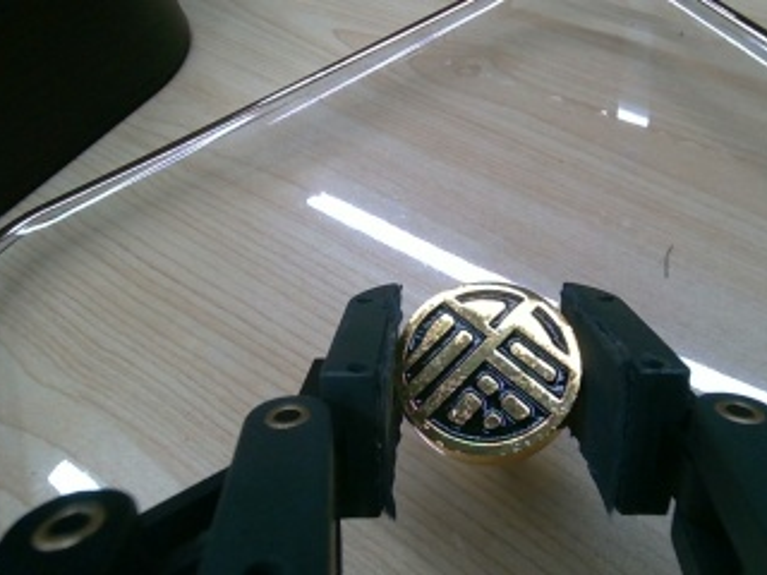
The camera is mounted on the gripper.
The round black-and-gold knob width? I need it in mm. Format: JSON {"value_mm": 29}
Checking: how far is the round black-and-gold knob from my camera right now? I need it in mm. Format: JSON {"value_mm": 88}
